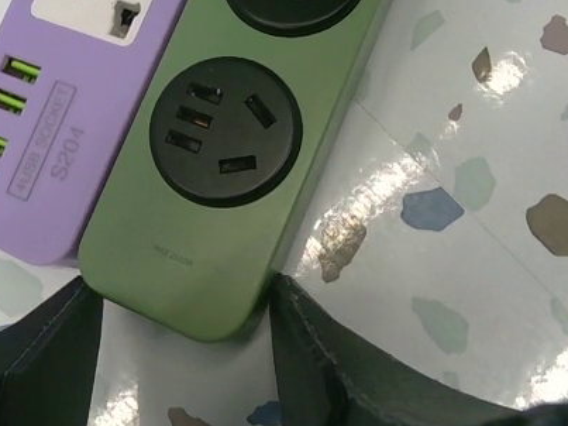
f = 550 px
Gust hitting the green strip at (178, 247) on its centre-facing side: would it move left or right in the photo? left
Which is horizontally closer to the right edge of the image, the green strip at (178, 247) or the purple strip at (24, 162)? the green strip
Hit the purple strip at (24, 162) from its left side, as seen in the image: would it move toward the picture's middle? yes
